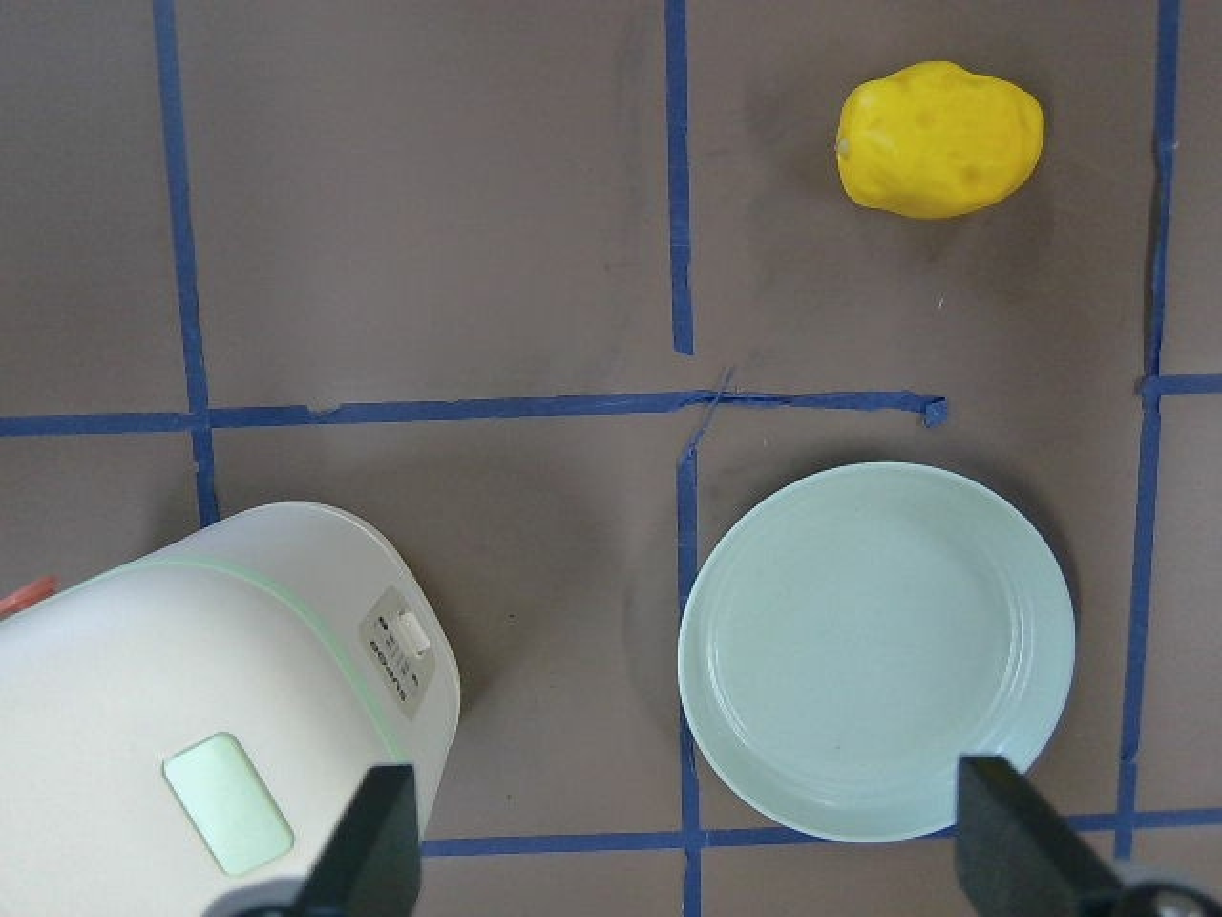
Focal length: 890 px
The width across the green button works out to 3 cm.
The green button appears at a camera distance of 28 cm.
